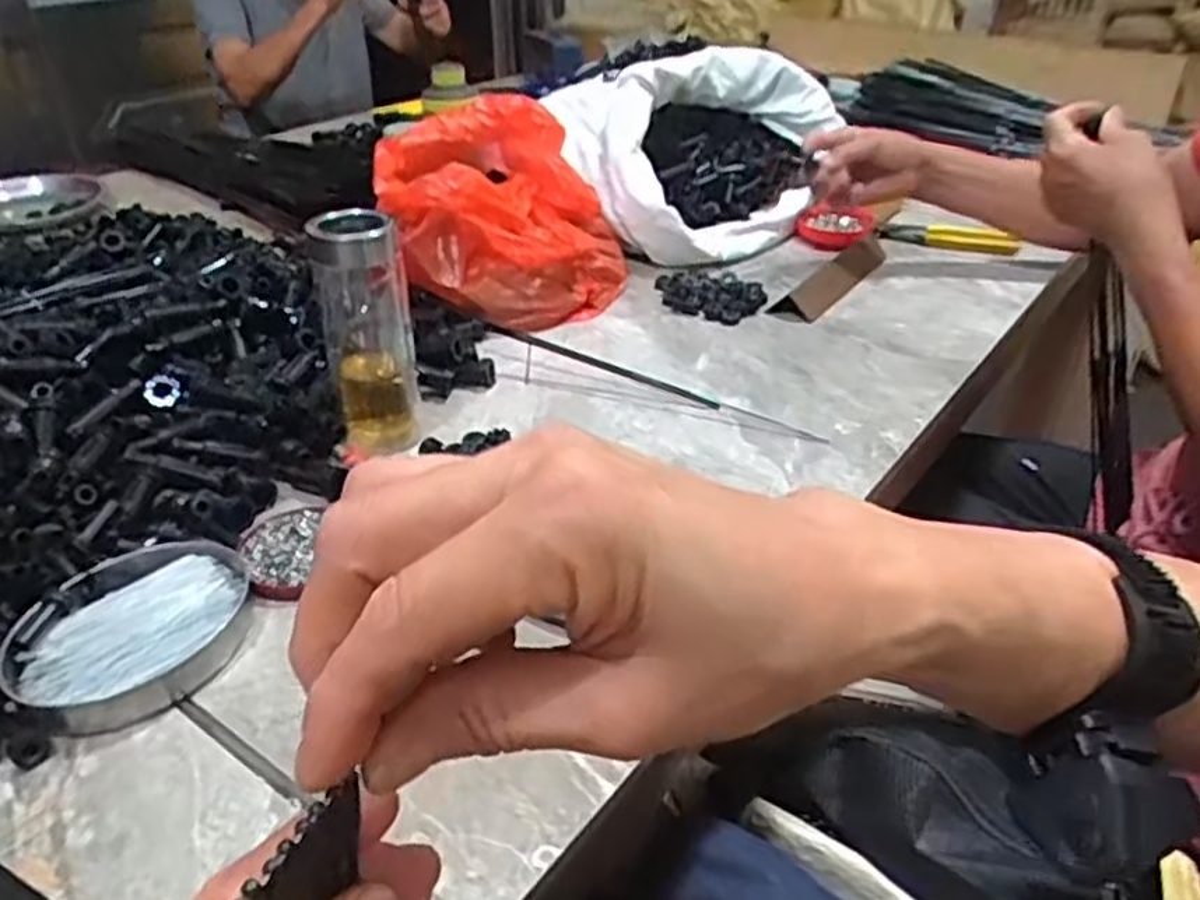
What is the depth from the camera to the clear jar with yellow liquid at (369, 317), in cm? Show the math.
Opposite edges: (346, 209), (392, 452)
Real span parallel to the image plane: about 18.8 cm
Span in pixels = sqrt((392 - 346)^2 + (452 - 209)^2) = 247 px
Focal length: about 900 px
Distance from the camera = focal length * real span / span in pixels = 900 * 18.8 / 247 = 68.5 cm
